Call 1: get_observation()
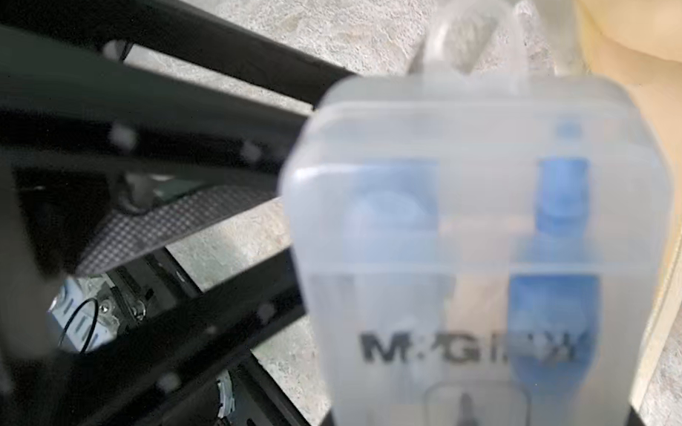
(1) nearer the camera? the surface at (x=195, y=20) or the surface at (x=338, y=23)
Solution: the surface at (x=195, y=20)
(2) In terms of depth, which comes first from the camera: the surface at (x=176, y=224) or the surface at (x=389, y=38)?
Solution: the surface at (x=176, y=224)
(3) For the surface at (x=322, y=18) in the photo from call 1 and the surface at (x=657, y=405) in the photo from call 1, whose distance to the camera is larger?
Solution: the surface at (x=322, y=18) in the photo from call 1
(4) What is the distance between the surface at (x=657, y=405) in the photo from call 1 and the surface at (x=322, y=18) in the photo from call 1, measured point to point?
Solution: 14.0 inches
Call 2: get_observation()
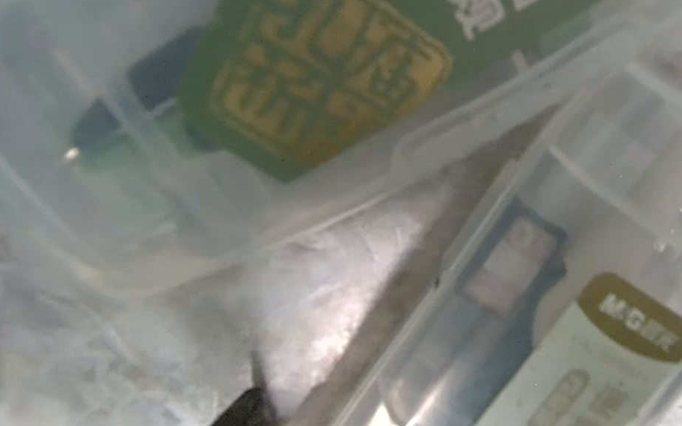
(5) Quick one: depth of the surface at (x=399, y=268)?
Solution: 3.5 inches
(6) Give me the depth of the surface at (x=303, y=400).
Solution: 4.1 inches
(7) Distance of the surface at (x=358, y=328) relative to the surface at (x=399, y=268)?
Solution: 0.5 inches
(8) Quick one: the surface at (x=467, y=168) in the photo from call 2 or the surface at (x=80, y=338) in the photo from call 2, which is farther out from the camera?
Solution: the surface at (x=80, y=338) in the photo from call 2
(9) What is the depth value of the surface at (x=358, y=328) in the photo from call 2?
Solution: 3.7 inches
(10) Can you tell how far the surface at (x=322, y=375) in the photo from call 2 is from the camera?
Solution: 4.0 inches
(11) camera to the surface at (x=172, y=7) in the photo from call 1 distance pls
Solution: 4.4 inches
